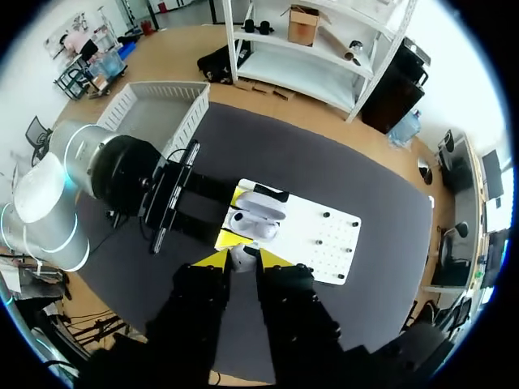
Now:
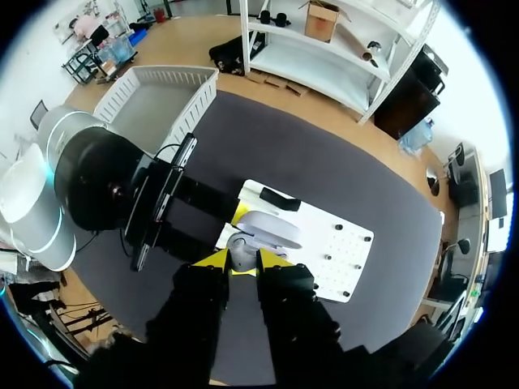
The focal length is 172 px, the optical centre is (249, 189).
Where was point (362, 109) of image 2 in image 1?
[349, 108]
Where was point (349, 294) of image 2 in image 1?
[344, 276]
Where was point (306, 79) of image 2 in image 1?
[292, 83]
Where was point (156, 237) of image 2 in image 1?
[172, 221]
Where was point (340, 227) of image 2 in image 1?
[328, 214]
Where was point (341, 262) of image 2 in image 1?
[333, 246]
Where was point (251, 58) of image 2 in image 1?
[238, 67]
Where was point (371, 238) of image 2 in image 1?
[358, 223]
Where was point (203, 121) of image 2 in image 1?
[198, 131]
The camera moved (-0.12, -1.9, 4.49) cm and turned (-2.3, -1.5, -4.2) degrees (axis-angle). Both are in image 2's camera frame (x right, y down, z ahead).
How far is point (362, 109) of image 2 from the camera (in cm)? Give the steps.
Match in image 1: (349, 108)
Lens distortion: too large to triangulate
Estimated depth ≈ 107.4 cm
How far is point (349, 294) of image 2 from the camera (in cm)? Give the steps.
Match in image 1: (344, 276)
Lens distortion: too large to triangulate
Estimated depth ≈ 25.1 cm
